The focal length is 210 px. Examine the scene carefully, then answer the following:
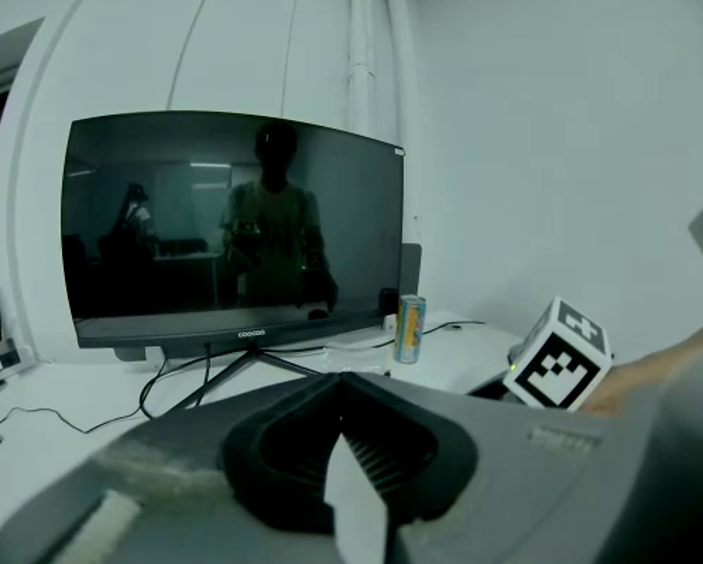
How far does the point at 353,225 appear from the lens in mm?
374

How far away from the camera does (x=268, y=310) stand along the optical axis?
33.4 cm

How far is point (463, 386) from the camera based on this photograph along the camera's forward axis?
37.5cm

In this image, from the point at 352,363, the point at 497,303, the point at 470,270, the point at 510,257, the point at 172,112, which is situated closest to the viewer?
the point at 172,112

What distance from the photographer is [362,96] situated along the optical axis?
1.527ft

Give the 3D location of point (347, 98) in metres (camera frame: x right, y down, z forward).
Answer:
(0.000, -0.567, 0.522)

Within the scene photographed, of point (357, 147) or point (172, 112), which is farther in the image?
point (357, 147)

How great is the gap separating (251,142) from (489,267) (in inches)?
29.76

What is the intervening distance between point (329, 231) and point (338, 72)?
1.923 feet

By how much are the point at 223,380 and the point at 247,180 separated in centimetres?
35.7

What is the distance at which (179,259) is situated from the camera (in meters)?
0.249

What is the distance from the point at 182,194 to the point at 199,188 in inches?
1.02

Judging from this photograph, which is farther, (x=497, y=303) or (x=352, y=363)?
(x=497, y=303)

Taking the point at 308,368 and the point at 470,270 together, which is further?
the point at 470,270

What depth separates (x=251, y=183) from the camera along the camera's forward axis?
0.899ft

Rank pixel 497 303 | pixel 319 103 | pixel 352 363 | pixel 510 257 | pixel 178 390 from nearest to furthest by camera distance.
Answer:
pixel 178 390, pixel 352 363, pixel 319 103, pixel 510 257, pixel 497 303

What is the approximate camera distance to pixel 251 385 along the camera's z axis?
1.135 feet

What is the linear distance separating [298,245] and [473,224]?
0.641 meters

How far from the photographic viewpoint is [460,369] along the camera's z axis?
429 mm

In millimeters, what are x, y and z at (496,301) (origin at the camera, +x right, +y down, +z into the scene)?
(486, 73, 653)

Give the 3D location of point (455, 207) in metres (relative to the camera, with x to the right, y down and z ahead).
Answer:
(0.392, -0.272, 0.730)

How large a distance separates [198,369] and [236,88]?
67.8cm

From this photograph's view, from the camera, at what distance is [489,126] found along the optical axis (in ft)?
1.834
